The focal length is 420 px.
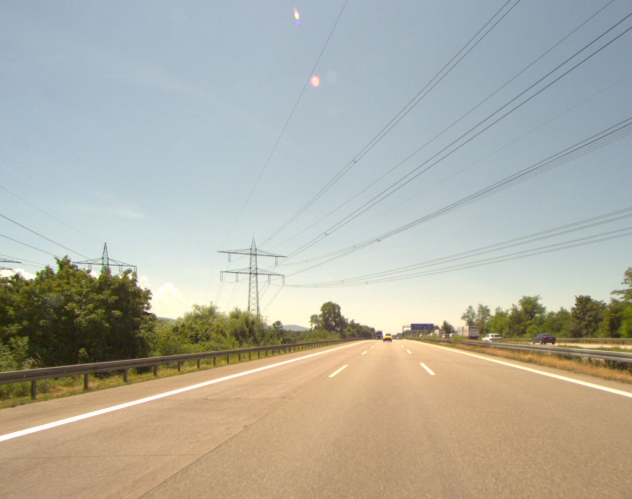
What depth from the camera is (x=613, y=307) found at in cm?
4972

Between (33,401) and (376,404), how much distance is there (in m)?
9.80

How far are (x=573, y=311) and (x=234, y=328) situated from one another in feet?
176

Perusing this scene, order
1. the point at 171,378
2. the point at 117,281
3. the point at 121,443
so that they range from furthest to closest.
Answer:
the point at 117,281 → the point at 171,378 → the point at 121,443

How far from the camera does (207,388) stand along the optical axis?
44.8 feet

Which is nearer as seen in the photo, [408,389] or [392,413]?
[392,413]

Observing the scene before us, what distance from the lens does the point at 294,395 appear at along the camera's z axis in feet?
37.1

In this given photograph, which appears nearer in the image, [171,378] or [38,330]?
[171,378]

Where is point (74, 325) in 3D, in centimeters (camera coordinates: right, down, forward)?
(-994, 338, 1950)

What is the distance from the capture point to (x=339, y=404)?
9.55m

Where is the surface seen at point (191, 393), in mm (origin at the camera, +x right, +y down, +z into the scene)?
(-3676, 4377, 12935)

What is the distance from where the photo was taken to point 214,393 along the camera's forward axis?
12.5m

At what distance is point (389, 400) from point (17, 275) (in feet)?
70.0

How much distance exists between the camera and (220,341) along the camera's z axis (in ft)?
111

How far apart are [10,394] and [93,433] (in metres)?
8.06

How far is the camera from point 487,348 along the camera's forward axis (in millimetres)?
30249

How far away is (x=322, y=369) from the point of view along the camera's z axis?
63.1ft

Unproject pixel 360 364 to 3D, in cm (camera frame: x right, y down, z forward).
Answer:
(244, 615, 2195)

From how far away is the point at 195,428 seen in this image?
7710 mm

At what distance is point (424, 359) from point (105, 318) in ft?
53.5

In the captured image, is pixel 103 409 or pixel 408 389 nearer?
pixel 103 409

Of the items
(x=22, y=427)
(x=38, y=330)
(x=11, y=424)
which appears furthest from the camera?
(x=38, y=330)

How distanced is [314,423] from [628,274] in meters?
55.0
